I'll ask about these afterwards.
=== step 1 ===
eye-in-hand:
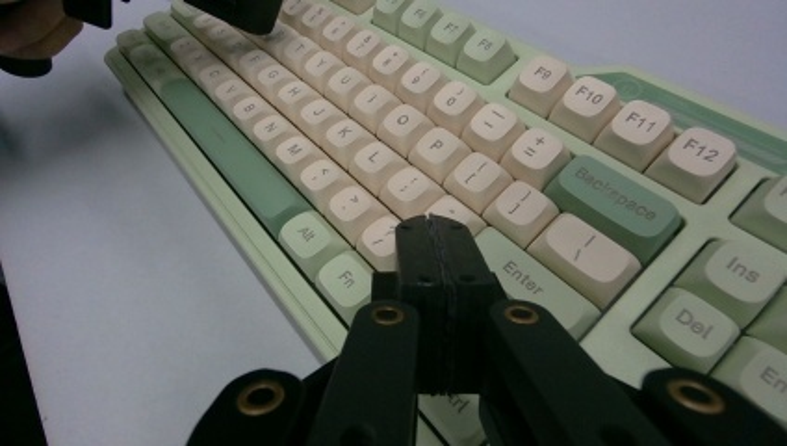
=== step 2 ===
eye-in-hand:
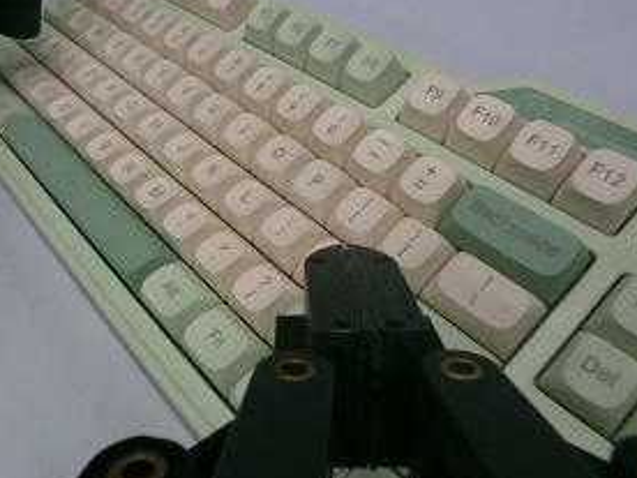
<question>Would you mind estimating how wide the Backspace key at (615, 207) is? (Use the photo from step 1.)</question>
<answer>1.8 cm</answer>
